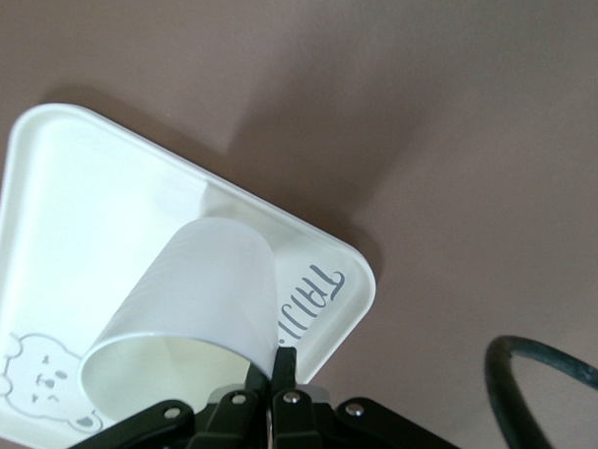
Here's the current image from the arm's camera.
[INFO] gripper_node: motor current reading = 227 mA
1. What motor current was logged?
The logged motor current was 227 mA.
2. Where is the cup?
The cup is over the white tray, at the tips of the black gripper.
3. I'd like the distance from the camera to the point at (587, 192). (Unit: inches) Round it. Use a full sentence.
The distance from the camera to the point at (587, 192) comes out to 8 inches.
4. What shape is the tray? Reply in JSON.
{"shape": "rounded rectangle"}
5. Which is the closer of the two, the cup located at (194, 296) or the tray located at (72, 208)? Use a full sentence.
Of the cup located at (194, 296) and the tray located at (72, 208), nearest the camera position is the cup.
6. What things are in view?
Cup, tray, black gripper, black cable, brown surface.
